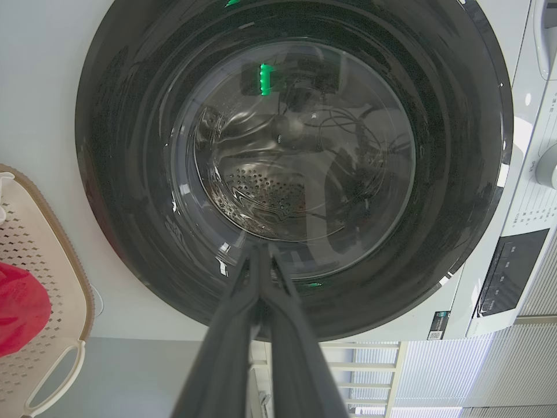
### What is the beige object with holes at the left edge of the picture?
a plastic laundry basket

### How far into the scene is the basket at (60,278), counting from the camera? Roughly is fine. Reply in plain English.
The basket at (60,278) lies at roughly 40 cm from the camera.

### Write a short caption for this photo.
A gripper reaches toward the round, dark-rimmed door of a white front-loading washing machine.

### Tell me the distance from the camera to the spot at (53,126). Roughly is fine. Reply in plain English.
From the viewpoint of this photo, the spot at (53,126) is 32 cm away.

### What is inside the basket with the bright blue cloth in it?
The cloth-like item in the basket is actually red, not blue.

